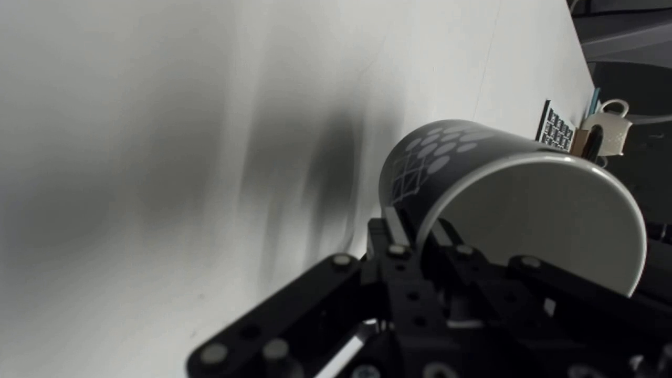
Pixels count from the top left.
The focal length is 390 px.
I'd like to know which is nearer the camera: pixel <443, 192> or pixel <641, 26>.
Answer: pixel <443, 192>
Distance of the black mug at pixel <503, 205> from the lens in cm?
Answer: 22.5 centimetres
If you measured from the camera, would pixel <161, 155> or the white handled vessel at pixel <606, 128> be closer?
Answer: pixel <161, 155>
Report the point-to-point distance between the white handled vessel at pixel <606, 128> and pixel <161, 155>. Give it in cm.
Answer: 107.8 centimetres
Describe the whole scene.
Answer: A black gripper reaches in from the bottom of the photo, right up against a dark grey cup with a pale pattern and a white rim. The cup is on a pale surface with soft shadows across it. Toward the upper right are a white vessel with a handle and a few other small items, with a dark area beyond.
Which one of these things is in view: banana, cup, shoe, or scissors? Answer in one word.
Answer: Cup
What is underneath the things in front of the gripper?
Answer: They are on a pale, smooth surface that looks like a tabletop.
